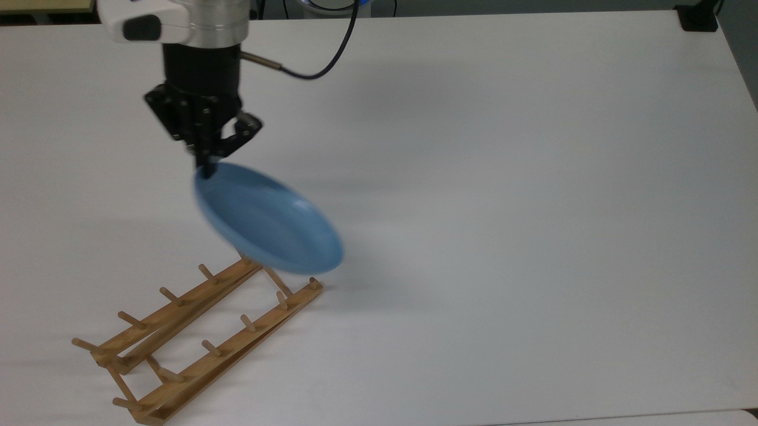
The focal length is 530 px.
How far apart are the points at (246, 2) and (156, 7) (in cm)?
7.8
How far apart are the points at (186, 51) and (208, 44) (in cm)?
2.8
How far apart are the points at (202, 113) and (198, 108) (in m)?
0.013
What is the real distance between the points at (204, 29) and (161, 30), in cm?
3.5
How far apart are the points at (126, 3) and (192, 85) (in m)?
0.089
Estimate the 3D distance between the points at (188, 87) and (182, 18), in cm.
7.5
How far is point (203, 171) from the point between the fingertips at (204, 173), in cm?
1.7
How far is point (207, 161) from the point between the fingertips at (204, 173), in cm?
2.8
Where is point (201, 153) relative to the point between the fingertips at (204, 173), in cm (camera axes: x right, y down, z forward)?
0.3, -2.1, -2.1
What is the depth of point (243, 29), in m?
0.496
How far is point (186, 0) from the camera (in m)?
0.448
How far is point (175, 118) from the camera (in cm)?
59.9
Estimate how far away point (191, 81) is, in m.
0.507
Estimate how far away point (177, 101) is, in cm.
54.9
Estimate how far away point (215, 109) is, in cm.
55.1
